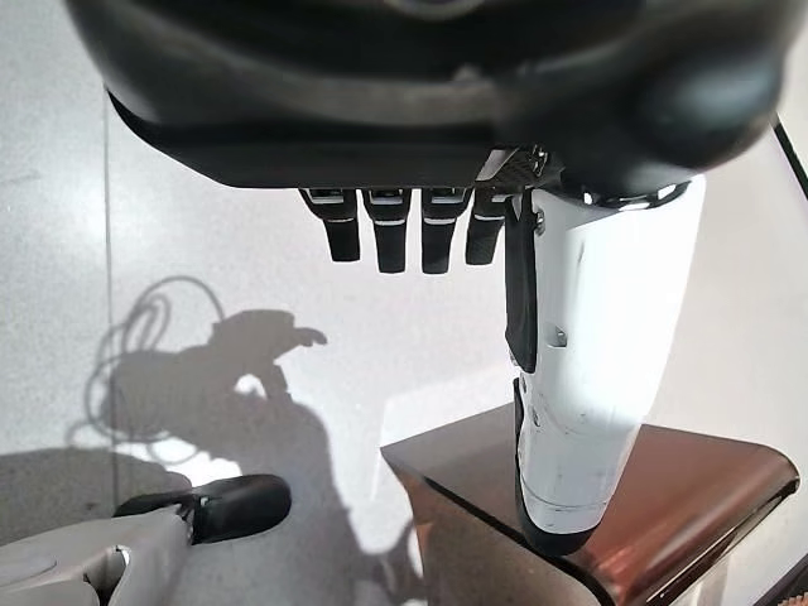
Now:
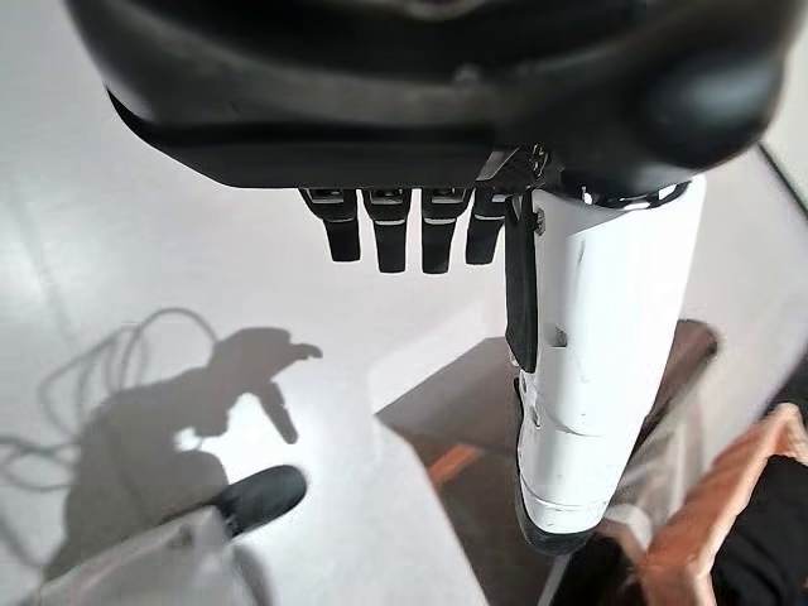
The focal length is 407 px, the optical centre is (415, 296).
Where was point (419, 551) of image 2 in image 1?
out of view
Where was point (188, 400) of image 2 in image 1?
[197, 379]
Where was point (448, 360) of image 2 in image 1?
[470, 412]
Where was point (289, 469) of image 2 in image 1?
[277, 480]
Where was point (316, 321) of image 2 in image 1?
[346, 333]
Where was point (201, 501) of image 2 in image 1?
[173, 492]
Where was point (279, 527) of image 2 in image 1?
[247, 544]
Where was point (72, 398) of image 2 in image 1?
[86, 344]
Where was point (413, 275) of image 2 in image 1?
[455, 314]
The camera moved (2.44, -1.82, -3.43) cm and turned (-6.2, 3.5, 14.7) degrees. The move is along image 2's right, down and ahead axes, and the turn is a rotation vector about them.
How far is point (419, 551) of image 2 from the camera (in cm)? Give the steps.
In image 1: out of view, so can't triangulate
Estimated depth ≈ 59.1 cm
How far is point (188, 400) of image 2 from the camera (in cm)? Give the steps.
In image 1: (197, 379)
Lens distortion: small
Corrected for the turn = (197, 379) rotated by (6.2, -3.5, -14.7) degrees = (193, 392)
Shift in y = 392 - 400 = -8 px, too small to triangulate
Estimated depth ≈ 52.8 cm
